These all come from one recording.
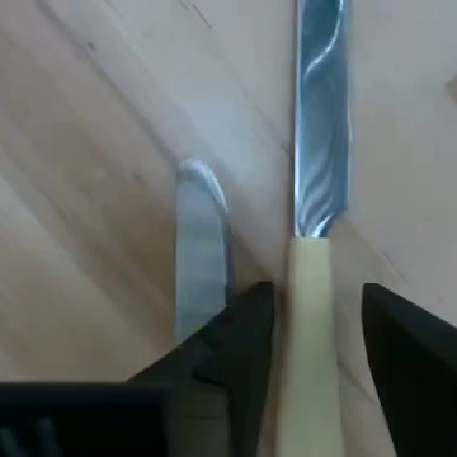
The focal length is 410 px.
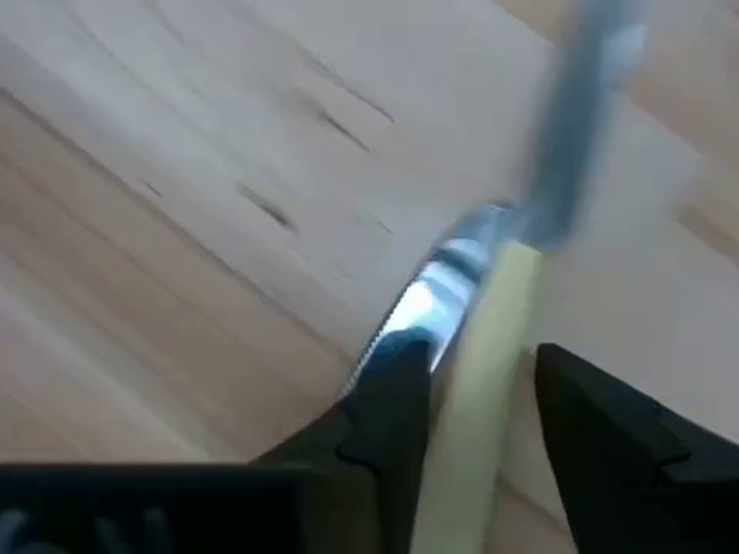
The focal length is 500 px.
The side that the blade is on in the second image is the right.
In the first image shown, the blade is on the right.
